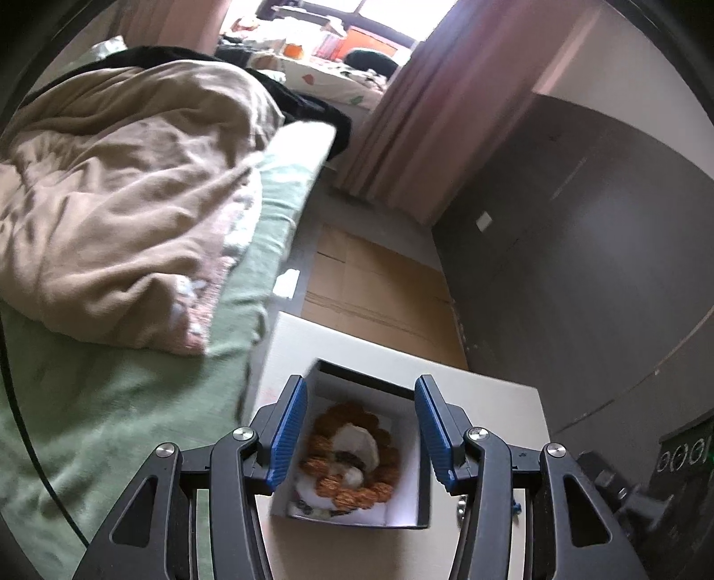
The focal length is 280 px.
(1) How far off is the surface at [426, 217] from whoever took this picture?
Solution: around 1.534 m
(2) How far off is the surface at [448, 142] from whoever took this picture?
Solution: around 1.190 m
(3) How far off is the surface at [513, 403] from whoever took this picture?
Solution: around 0.349 m
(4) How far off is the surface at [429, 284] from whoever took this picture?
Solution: around 1.281 m
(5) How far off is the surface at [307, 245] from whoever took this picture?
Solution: around 1.070 m
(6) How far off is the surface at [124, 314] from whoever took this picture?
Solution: around 0.161 m
